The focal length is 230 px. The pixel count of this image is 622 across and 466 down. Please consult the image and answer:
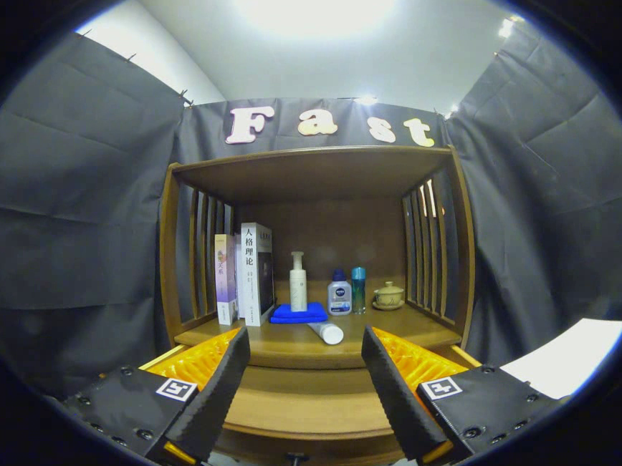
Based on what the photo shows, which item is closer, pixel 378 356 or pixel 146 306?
pixel 378 356

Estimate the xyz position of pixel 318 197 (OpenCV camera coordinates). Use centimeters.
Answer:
(2.2, -11.9, 67.4)

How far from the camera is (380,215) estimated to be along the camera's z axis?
69.9 cm

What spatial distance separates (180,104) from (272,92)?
889 mm

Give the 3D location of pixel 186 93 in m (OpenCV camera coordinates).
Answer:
(-0.932, -1.220, 1.275)

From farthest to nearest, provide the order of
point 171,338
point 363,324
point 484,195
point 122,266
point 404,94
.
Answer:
point 404,94
point 484,195
point 122,266
point 363,324
point 171,338

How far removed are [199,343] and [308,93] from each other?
2.093 meters

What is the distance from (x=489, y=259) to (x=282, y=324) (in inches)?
38.01

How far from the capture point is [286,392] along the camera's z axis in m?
0.345

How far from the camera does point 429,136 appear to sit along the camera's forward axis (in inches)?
50.36

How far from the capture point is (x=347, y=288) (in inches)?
22.55

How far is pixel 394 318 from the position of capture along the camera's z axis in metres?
0.498

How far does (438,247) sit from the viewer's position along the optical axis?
48.1cm

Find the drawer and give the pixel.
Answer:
[304, 447]

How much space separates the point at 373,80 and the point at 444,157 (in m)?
1.886

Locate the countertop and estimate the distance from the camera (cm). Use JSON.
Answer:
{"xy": [304, 343], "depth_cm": 38.2}

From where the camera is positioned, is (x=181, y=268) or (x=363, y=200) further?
(x=181, y=268)

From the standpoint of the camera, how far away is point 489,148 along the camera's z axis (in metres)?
0.992

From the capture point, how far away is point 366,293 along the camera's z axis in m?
0.671
